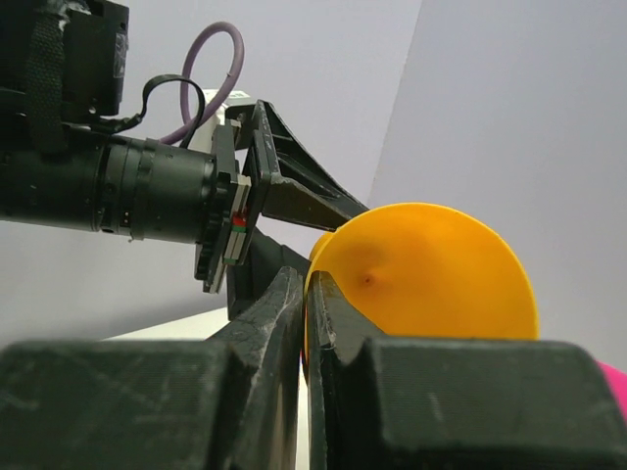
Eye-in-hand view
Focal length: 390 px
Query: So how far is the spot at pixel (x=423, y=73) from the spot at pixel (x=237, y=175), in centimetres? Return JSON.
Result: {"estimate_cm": 66.9}
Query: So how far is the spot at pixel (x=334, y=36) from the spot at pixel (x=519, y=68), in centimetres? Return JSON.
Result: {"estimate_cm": 30.2}
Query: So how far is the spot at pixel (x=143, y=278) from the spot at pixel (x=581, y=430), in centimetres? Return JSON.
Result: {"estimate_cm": 67.3}
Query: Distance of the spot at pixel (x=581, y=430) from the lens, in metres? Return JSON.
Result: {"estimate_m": 0.029}
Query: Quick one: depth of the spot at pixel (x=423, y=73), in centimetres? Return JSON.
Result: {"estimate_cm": 74.4}
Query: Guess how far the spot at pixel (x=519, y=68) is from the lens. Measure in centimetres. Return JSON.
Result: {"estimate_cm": 61.0}
